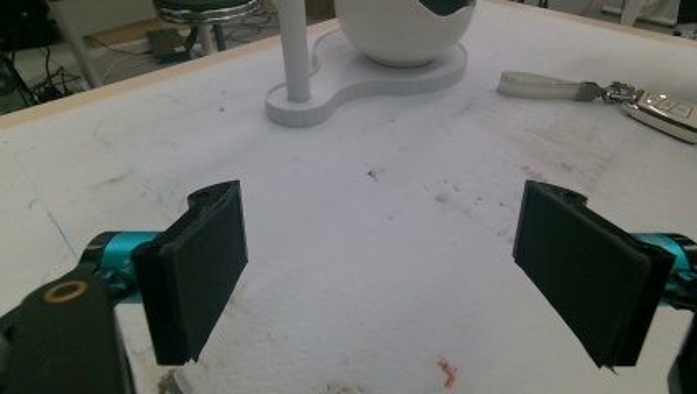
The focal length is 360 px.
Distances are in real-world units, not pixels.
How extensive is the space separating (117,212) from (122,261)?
173 millimetres

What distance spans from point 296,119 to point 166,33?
2263 millimetres

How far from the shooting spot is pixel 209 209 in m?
0.086

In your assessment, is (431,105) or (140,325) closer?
(140,325)

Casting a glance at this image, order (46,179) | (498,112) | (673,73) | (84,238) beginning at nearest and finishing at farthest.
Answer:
1. (84,238)
2. (46,179)
3. (498,112)
4. (673,73)

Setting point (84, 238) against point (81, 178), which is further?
point (81, 178)

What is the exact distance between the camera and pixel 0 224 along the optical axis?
0.698ft

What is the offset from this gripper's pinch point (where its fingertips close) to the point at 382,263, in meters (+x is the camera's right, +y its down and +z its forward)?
(0.009, 0.029, 0.083)

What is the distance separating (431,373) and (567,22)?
58.9 cm

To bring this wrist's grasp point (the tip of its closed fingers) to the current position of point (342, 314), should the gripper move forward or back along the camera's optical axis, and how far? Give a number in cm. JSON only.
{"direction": "forward", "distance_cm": 6.0}

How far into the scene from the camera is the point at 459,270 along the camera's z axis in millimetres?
194

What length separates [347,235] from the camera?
0.693 ft

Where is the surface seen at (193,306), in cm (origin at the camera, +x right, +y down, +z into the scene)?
(-3.3, 2.3, 7.5)

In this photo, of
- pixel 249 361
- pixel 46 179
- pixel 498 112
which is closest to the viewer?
pixel 249 361

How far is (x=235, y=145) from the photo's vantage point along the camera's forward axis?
0.909 feet

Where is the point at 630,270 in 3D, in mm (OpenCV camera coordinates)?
(53, 14, 66)

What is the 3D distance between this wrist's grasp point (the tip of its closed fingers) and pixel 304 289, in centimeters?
8.7

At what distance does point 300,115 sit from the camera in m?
0.293

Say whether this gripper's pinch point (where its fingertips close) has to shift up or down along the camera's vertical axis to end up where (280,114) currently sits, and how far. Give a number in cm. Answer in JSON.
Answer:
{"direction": "up", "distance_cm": 7.6}

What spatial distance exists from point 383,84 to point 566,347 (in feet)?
0.842

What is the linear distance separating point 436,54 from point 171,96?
0.255 m

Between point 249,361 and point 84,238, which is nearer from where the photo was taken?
point 249,361

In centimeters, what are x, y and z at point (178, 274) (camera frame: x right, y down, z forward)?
(-3.3, 1.5, 6.9)

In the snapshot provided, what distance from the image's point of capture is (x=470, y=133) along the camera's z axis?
0.295 m

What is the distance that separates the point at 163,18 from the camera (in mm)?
1001

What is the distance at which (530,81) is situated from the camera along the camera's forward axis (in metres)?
0.336

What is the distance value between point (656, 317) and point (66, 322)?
0.235 metres
